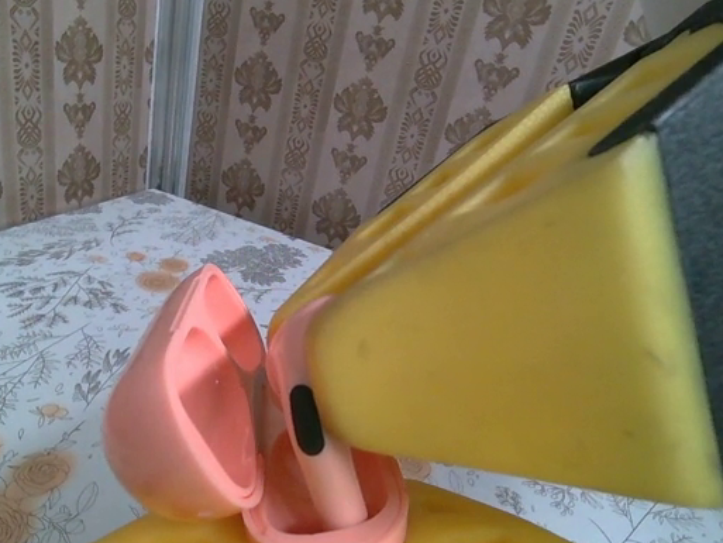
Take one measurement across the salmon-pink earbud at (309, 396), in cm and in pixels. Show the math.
Actual size: about 2.6 cm
Endpoints: (295, 313), (332, 527)
Size in the image = sqrt((332 - 295)^2 + (527 - 313)^2) = 217 px
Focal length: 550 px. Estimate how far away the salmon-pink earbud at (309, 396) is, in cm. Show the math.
Depth = focal length * actual size / size in the image = 550 * 2.6 / 217 = 6.6 cm
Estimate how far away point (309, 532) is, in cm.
6.9
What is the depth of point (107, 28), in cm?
62.2
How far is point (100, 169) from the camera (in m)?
0.688
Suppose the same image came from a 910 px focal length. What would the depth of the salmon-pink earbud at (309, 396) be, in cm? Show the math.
Depth = focal length * actual size / size in the image = 910 * 2.6 / 217 = 10.9 cm
